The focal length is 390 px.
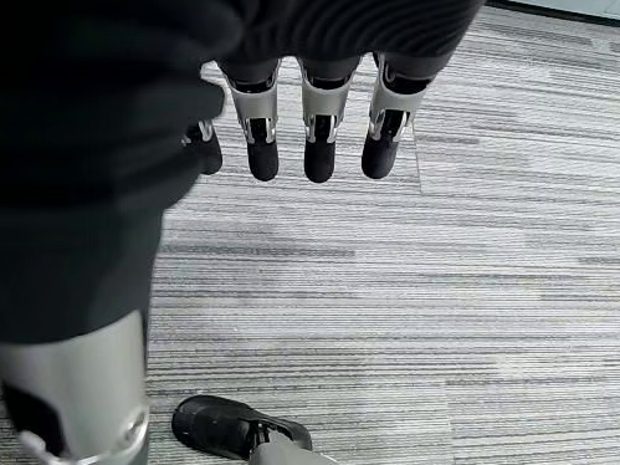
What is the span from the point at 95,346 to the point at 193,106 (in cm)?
3.9

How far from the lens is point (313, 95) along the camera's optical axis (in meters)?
0.159

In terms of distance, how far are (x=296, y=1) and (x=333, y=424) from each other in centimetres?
56.1

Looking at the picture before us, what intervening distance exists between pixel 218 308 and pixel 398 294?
0.281m

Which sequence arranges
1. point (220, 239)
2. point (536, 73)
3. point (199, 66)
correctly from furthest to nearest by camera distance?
1. point (536, 73)
2. point (220, 239)
3. point (199, 66)

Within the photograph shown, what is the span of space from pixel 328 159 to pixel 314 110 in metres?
0.032

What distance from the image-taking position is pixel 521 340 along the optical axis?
0.639m

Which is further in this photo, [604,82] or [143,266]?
[604,82]

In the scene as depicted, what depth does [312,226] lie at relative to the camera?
0.632 meters

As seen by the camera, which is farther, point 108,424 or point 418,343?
point 418,343

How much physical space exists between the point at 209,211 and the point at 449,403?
0.462 m

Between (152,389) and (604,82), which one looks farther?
(604,82)

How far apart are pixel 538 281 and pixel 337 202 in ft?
1.203

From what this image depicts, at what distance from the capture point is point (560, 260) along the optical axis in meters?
0.708

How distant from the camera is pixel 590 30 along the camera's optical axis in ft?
3.068

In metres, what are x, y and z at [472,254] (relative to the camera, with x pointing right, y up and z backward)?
(0.272, -0.038, -0.676)

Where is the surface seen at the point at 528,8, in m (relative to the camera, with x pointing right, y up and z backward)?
(0.476, 0.489, -0.918)

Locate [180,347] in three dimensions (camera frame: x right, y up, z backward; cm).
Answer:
(-18.1, -16.1, -53.1)

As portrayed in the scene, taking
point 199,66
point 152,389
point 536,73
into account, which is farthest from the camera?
point 536,73

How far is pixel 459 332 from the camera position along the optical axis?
0.622 metres

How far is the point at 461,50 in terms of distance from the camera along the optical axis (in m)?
0.835

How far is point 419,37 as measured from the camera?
0.289 ft

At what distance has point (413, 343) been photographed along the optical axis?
600mm
